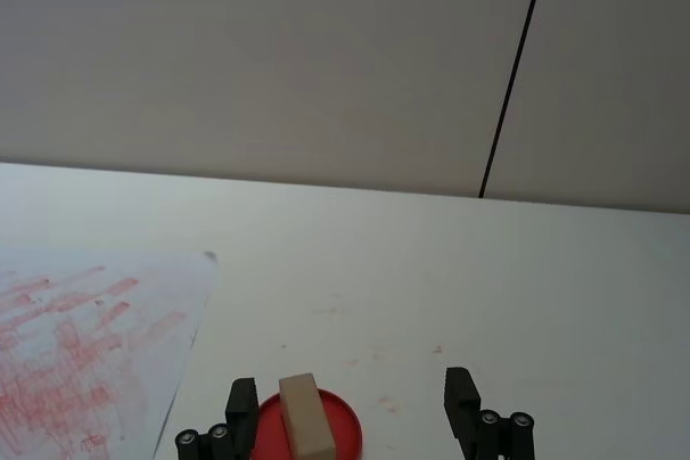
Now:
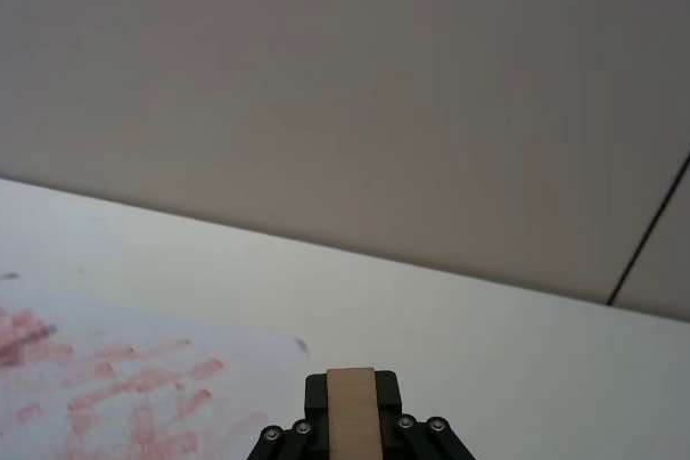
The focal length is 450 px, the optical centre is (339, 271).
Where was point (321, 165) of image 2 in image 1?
[209, 97]
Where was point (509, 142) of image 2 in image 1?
[370, 56]
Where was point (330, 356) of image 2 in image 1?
[238, 262]
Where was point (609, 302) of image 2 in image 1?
[478, 193]
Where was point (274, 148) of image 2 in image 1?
[161, 85]
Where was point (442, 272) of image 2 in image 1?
[335, 186]
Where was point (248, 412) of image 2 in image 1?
[166, 312]
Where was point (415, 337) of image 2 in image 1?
[312, 238]
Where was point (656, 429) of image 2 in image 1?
[510, 278]
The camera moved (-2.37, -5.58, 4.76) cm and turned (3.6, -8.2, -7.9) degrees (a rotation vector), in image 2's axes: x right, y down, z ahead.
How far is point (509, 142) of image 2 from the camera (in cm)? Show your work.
Match in image 1: (370, 56)
Lens distortion: small
With the camera's turn undone = (370, 56) rotated by (-3.6, 8.2, 7.9) degrees = (461, 96)
Parallax in x = 461 − 509 = -48 px
Pixels from centre = 461 − 339 = 122 px
Depth = (focal length × move right − pixels from centre × move ahead) / parallax = (450 × (-2.37) − 122 × 4.76) / (-48) = (-1066.5 − 580.72) / (-48) = -1647.22 / (-48) = 34.3 cm
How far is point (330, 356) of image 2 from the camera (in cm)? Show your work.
Match in image 1: (238, 262)
Lens distortion: small
With the camera's turn undone = (238, 262) rotated by (-3.6, 8.2, 7.9) degrees = (304, 281)
Parallax in y = 281 − 356 = -75 px
Pixels from centre = 281 − 271 = 10 px
Depth = (focal length × move down − pixels from centre × move ahead) / parallax = (450 × (-5.58) − 10 × 4.76) / (-75) = (-2511 − 47.6) / (-75) = -2558.6 / (-75) = 34.1 cm
